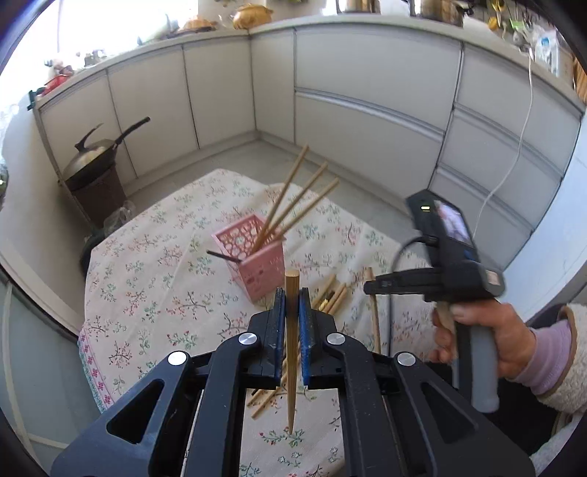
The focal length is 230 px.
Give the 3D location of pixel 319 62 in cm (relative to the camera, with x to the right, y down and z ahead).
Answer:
(10.8, -75.3, 73.9)

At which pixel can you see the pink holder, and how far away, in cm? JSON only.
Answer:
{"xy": [253, 257], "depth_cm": 27.5}

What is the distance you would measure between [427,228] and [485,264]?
0.76 m

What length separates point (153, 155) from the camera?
1000mm

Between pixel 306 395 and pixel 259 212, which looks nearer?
pixel 306 395

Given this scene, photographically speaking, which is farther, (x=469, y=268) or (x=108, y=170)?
(x=108, y=170)

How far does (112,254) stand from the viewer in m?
0.40

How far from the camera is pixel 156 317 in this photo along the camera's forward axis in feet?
1.03

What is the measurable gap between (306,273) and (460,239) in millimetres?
257

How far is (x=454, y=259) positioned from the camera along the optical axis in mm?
152

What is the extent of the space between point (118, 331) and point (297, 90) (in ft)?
3.74

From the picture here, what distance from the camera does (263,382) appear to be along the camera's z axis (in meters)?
0.07

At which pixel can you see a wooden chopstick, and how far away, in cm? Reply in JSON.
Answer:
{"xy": [292, 345], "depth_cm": 12.1}

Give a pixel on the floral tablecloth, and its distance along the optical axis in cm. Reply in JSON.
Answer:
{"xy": [154, 286], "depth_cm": 35.2}

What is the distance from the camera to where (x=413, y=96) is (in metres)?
0.56

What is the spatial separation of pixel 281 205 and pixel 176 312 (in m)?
0.32

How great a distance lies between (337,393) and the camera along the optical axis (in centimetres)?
24.5

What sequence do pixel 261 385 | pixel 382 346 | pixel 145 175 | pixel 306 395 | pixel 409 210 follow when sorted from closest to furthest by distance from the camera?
pixel 261 385
pixel 409 210
pixel 306 395
pixel 382 346
pixel 145 175

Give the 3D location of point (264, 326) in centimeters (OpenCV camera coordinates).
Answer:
(-1.3, 3.8, 9.4)

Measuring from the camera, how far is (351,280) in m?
0.37
